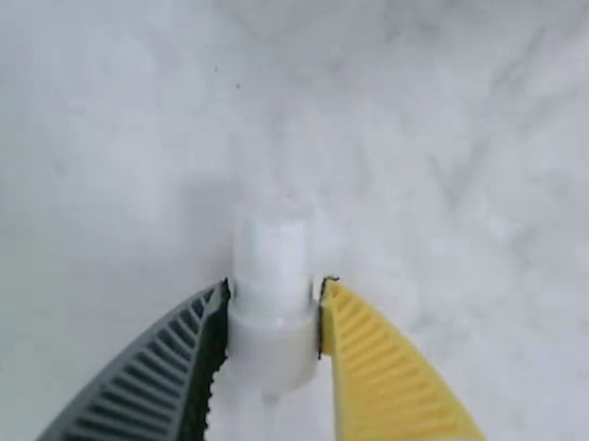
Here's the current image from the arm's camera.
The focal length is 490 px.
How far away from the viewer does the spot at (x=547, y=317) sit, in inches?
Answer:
6 inches
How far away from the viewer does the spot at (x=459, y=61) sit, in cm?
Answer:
14 centimetres
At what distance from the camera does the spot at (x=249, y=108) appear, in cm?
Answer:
14 centimetres
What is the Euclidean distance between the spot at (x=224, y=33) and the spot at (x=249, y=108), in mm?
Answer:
22 millimetres
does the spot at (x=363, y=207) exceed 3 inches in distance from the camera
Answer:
yes
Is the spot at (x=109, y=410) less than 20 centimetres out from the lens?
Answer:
yes
